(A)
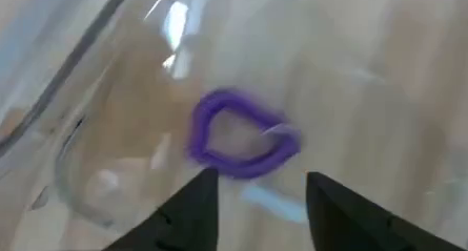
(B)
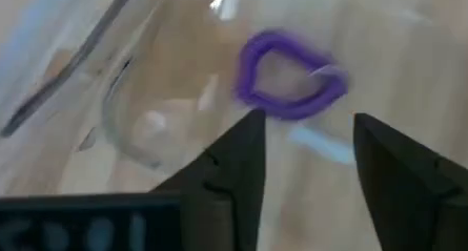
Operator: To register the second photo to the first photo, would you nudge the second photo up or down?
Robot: Down.
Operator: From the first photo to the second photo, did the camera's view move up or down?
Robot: Down.
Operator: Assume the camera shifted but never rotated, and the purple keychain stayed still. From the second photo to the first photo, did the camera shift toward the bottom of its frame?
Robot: No.
